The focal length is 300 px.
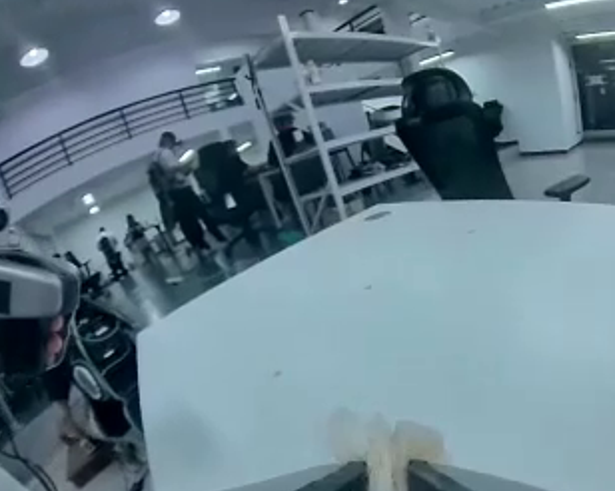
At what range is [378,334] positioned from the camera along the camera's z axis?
24.1 cm

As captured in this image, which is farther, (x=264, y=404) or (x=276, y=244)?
(x=276, y=244)

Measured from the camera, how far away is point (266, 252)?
10.392 ft

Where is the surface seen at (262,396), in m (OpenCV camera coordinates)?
(-0.040, 0.116, 0.224)

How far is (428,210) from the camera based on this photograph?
0.553 metres

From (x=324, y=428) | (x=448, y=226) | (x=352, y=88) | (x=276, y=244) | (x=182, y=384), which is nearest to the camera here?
(x=324, y=428)

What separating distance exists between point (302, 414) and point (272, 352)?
99mm

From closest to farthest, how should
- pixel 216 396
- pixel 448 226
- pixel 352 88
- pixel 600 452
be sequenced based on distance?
pixel 600 452 < pixel 216 396 < pixel 448 226 < pixel 352 88

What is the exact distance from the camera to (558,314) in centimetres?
17.1

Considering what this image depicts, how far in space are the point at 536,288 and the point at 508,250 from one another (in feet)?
0.305

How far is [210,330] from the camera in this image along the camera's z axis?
15.61 inches

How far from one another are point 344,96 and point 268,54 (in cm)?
76.6

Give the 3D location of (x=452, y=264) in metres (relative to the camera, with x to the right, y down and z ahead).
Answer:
(0.158, 0.016, 0.310)

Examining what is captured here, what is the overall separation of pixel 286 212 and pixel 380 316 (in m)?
3.803

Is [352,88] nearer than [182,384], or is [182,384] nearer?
[182,384]

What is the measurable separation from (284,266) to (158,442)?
1.153 feet

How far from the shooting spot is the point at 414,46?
117.55 inches

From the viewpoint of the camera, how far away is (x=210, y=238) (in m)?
3.988

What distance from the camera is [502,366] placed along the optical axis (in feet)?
0.500

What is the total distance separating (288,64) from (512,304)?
9.747ft

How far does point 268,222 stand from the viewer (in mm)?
4137

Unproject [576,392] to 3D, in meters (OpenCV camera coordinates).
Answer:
(0.144, 0.074, 0.109)

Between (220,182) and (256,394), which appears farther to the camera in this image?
(220,182)
